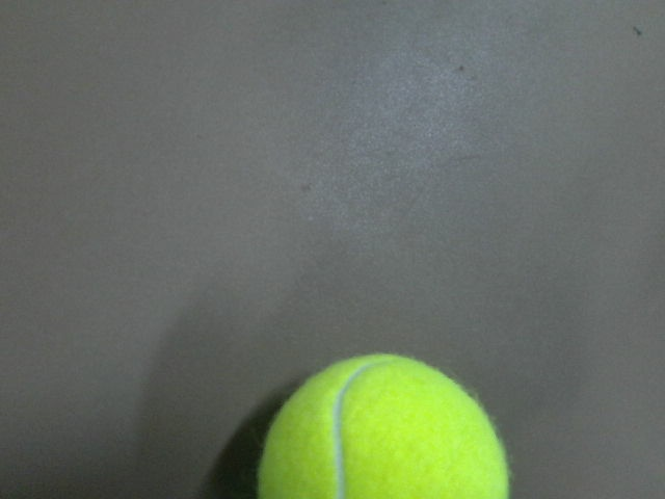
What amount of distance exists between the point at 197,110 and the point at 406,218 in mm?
86

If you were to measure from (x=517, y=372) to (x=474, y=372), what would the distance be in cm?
1.8

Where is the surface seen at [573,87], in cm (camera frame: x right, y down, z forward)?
(10.0, -6.7, 20.1)

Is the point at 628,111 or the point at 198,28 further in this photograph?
the point at 628,111

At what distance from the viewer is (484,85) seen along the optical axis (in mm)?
193

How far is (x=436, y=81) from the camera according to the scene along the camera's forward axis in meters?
0.190

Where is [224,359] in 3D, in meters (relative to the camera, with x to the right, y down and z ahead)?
(-0.038, 0.038, 0.166)

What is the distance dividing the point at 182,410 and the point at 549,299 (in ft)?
0.469

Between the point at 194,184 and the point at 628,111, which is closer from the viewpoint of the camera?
the point at 194,184

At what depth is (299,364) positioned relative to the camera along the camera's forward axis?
170mm

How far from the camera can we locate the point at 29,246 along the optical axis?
15.8 centimetres

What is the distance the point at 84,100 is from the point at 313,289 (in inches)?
4.05

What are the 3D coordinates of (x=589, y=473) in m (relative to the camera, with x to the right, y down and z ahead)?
(0.100, 0.088, 0.186)

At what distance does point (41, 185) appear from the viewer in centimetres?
16.0

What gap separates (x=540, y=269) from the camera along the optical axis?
0.190 m

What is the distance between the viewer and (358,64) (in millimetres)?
185

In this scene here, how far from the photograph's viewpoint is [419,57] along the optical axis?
189 millimetres

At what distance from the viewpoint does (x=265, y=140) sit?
6.90 inches

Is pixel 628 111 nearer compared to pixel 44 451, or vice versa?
pixel 44 451

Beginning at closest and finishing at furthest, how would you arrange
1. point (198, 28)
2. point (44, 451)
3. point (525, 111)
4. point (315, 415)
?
1. point (315, 415)
2. point (44, 451)
3. point (198, 28)
4. point (525, 111)

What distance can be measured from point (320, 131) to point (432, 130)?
1.75 inches

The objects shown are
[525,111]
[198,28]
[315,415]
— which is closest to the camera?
[315,415]

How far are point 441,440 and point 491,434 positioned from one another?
0.022 metres
